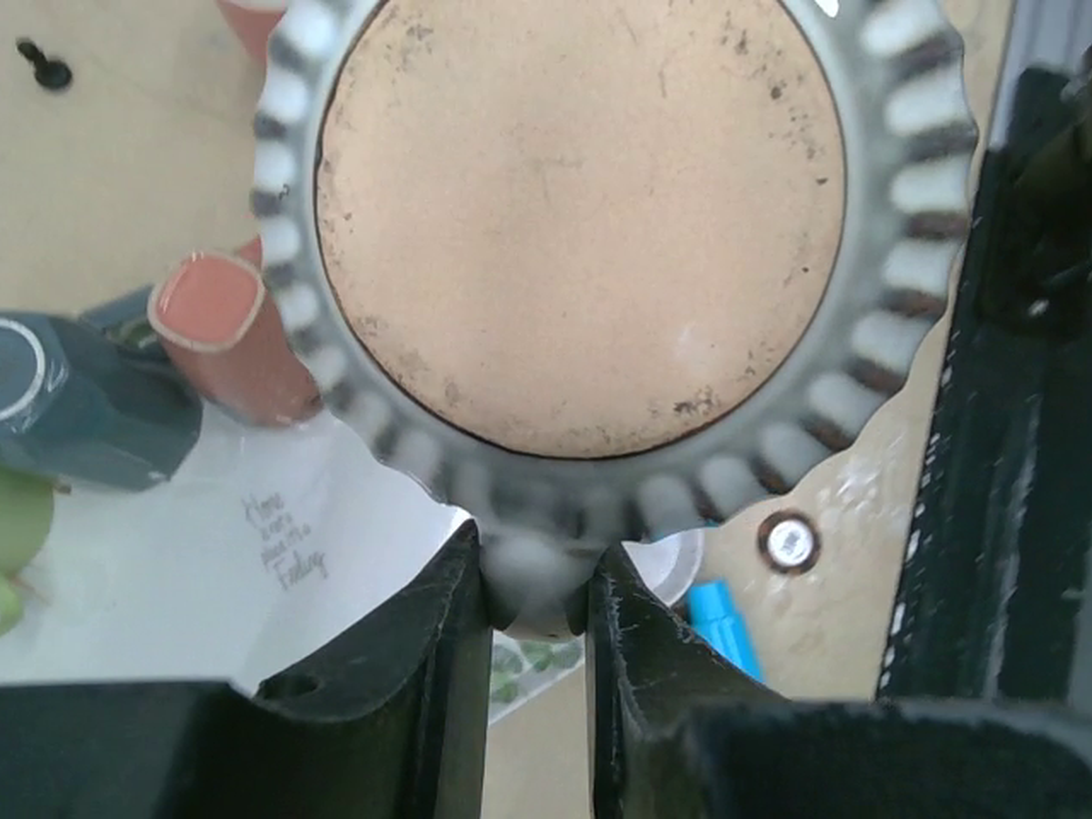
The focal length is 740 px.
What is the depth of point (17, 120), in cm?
46.3
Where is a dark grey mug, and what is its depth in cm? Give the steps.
Position in the image: (69, 405)
Edge pixels: (45, 475), (79, 322)
Size in pixels = √((79 − 45)² + (475 − 322)²) = 157 px
Actual size ≈ 7.4 cm
Distance from the camera = focal length × actual size / size in pixels = 740 × 7.4 / 157 = 34.9 cm
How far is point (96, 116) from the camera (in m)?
0.467
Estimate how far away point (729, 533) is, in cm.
44.6
